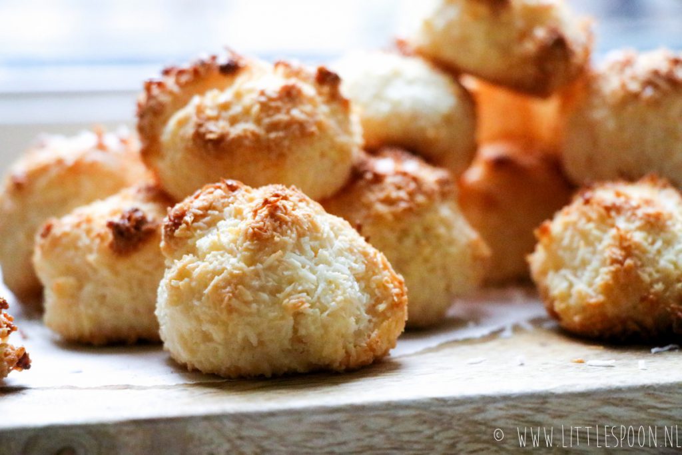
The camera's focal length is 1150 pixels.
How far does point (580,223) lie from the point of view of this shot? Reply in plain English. The depth is 0.254 m.
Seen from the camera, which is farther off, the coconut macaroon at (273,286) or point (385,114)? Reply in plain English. Point (385,114) lies farther out.
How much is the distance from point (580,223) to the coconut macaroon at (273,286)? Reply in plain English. Straight line: 0.077 m.
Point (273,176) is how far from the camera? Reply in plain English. Roughly 0.245 m.
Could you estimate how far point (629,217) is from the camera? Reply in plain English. Looks like 0.248 m.
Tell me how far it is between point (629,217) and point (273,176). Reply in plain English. Somewhere around 0.077 m.
